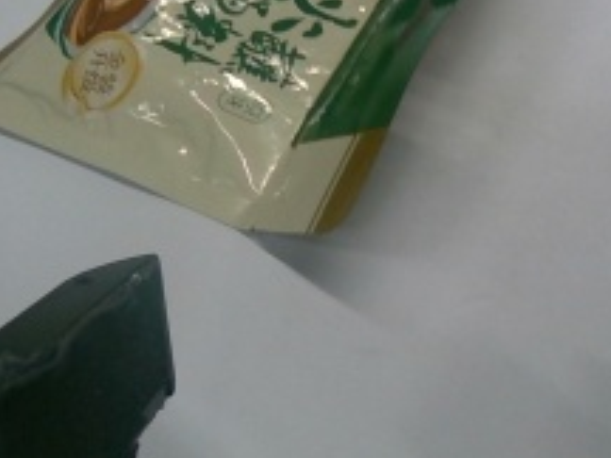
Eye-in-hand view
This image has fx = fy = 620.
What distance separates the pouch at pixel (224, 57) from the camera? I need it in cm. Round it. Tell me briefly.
About 20 cm from the camera.
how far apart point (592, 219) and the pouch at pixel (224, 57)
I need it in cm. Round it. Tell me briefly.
Roughly 12 cm in a straight line.
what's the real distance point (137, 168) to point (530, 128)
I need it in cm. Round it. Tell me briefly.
Close to 11 cm.
